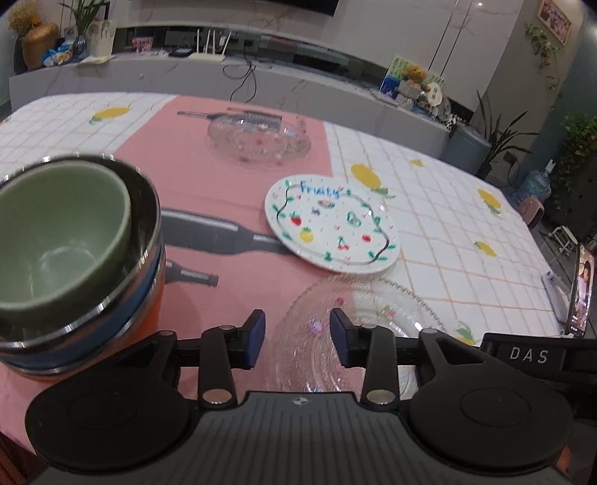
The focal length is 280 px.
The spot at pixel (68, 216) sits 12 cm from the camera.
The z-distance from the camera to the grey counter @ (186, 78) is 114 cm.
In the real scene, the spot at pixel (274, 55) and the grey counter @ (186, 78) are separated by 52 cm, point to point.
In the real scene, the spot at pixel (68, 216) and the spot at pixel (319, 44) are separated by 164 cm, point to point.
Along the camera's viewing axis, the spot at pixel (319, 44) is 126 cm out.
The depth of the spot at pixel (412, 331) is 21 cm.
The spot at pixel (274, 55) is more remote from the camera than the spot at pixel (204, 107) by 90 cm.
